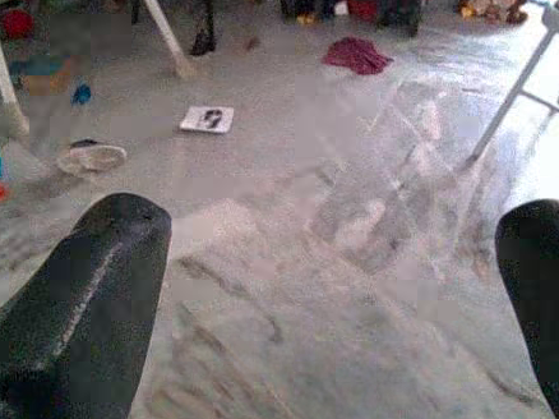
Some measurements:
The range from the camera to the surface at (229,307) is 1002 mm.
The distance between the lens and the surface at (216,304) is 1007 mm.
From the viewpoint of this photo, the surface at (223,198) is 1225 mm away.
Seen from the camera, of the surface at (215,240) and the surface at (437,330) the further one is the surface at (215,240).
